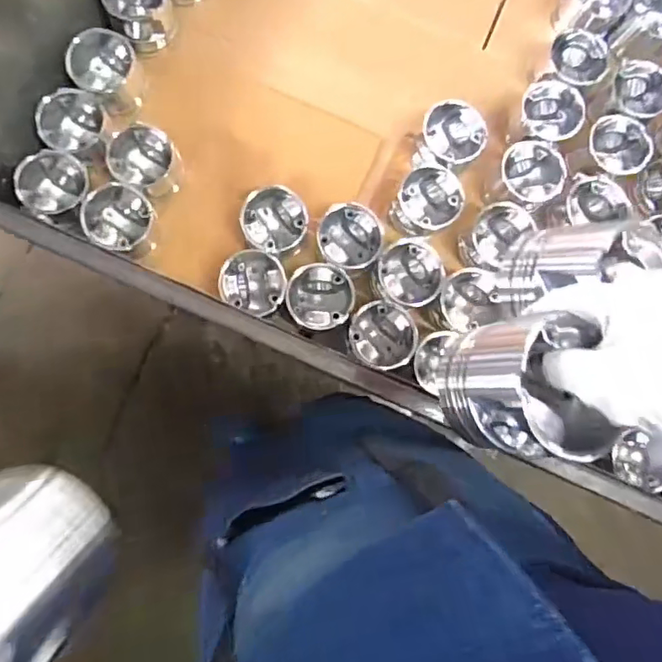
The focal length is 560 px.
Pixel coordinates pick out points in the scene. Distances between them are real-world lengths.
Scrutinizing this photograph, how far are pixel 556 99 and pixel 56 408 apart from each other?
125.9 cm

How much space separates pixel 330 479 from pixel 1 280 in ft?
3.727

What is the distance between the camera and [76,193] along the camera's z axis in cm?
79.1

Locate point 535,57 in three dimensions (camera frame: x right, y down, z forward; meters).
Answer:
(0.334, -0.448, 0.903)

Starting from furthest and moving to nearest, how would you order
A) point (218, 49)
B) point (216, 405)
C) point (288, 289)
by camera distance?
1. point (216, 405)
2. point (218, 49)
3. point (288, 289)

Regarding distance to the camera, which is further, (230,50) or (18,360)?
(18,360)

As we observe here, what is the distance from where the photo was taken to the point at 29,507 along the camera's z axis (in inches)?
12.24

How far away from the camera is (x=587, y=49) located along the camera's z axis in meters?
0.862

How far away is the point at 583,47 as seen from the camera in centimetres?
86.4

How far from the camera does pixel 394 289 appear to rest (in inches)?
31.20

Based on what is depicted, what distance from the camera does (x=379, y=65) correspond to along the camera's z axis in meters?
0.941

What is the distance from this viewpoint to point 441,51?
3.043 ft

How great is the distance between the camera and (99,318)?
55.98 inches

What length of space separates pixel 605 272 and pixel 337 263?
440 mm

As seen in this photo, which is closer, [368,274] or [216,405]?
[368,274]

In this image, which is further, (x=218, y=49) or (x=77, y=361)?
(x=77, y=361)

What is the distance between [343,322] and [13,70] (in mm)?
555

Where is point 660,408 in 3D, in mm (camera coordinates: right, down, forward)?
(195, 45, 341)

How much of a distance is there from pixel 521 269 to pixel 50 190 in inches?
26.32

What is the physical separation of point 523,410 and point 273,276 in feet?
1.585

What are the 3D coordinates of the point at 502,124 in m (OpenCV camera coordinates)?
(0.280, -0.340, 0.908)

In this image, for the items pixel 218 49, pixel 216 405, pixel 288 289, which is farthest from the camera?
pixel 216 405

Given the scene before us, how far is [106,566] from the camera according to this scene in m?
1.210
